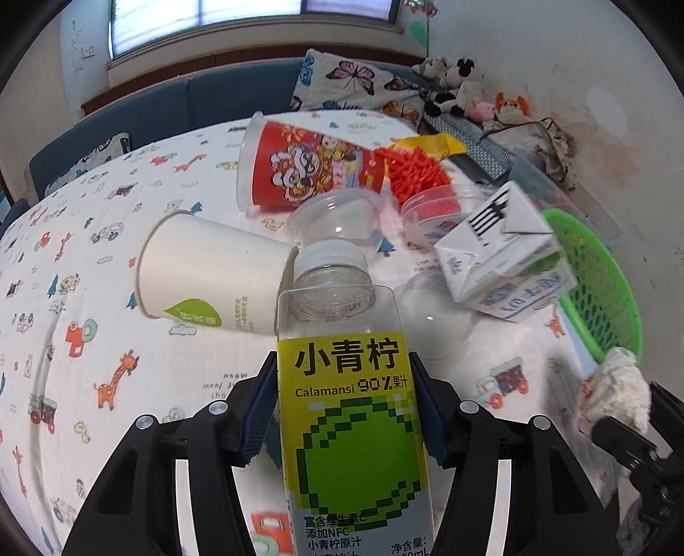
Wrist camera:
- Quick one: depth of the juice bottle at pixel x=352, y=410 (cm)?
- 8.4 centimetres
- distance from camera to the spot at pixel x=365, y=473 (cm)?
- 7.2 centimetres
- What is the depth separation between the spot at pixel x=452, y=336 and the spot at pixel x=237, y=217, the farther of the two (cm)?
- 5.2 centimetres
